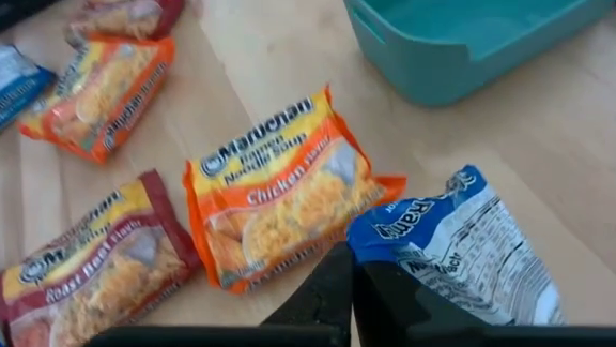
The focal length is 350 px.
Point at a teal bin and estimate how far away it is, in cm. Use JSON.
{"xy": [442, 44], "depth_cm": 19.7}
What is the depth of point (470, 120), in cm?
25.7
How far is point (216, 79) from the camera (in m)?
0.341
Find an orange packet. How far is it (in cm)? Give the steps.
Location: (280, 189)
Edges: (194, 242), (361, 150)
Size in pixels = √((361 - 194)² + (242 - 150)²) = 191 px
Physical size ≈ 13.3 cm
Distance from the camera = focal length × physical size / size in pixels = 350 × 13.3 / 191 = 24.4 cm
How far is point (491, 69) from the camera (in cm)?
23.2
